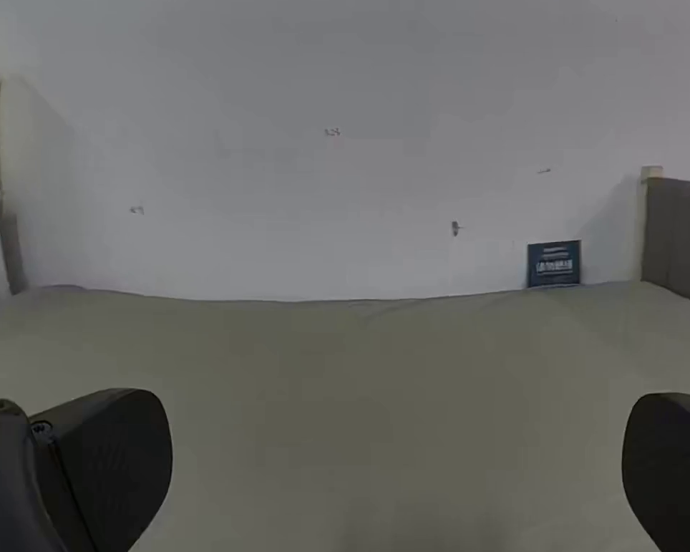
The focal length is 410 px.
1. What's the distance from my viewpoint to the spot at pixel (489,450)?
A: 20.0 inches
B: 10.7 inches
A
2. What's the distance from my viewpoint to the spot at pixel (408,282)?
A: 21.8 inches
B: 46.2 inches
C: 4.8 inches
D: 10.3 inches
B
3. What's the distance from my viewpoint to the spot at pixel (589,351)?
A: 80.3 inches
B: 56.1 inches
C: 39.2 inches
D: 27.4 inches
D
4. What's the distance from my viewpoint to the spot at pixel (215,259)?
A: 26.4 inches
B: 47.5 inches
B
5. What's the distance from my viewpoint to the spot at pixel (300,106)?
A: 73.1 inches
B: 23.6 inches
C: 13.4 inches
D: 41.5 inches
D
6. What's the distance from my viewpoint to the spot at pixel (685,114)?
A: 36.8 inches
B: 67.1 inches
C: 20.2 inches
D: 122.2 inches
A
